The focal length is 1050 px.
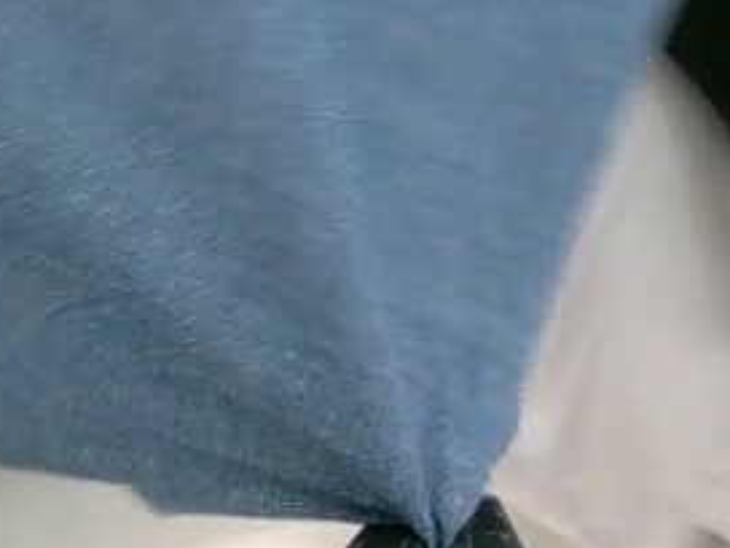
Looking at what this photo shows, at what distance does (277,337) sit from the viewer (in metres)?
0.146

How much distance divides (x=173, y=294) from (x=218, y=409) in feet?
0.054

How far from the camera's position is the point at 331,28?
0.162 metres

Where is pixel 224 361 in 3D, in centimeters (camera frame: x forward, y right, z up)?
(14.3, -1.9, -1.2)

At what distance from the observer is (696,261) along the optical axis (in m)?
0.269

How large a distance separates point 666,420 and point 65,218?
171 millimetres

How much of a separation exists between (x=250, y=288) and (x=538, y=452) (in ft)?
0.429

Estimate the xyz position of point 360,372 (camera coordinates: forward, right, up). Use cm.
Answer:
(14.8, 0.0, -1.4)

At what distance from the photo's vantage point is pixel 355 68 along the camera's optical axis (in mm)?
164

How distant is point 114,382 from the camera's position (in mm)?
145

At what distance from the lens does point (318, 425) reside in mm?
144

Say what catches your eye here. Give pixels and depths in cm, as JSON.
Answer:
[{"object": "pillowcase", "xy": [157, 143], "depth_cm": 14.9}]

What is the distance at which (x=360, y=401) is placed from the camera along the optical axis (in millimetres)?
146

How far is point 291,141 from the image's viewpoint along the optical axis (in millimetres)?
154

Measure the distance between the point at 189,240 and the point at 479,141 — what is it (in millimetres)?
55
